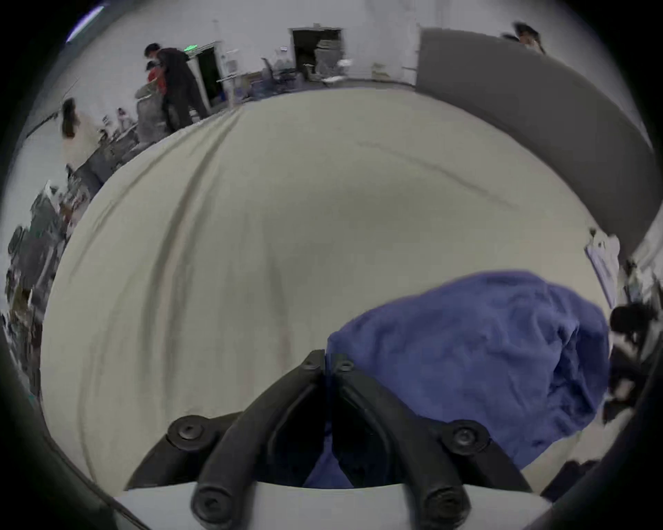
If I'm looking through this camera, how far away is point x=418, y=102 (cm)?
Approximately 57.4 centimetres.
